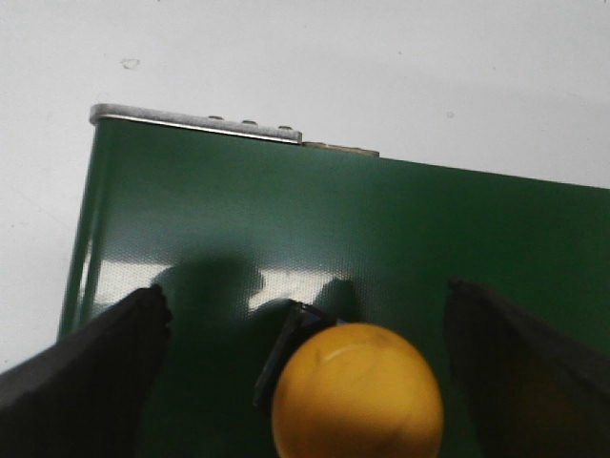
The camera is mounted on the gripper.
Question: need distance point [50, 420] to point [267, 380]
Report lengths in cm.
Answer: approx. 10.1cm

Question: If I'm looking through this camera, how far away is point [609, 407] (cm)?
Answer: approx. 6.2cm

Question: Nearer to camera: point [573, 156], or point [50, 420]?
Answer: point [50, 420]

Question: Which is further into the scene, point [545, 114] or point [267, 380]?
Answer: point [545, 114]

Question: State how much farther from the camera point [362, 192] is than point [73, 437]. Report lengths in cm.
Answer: approx. 12.1cm

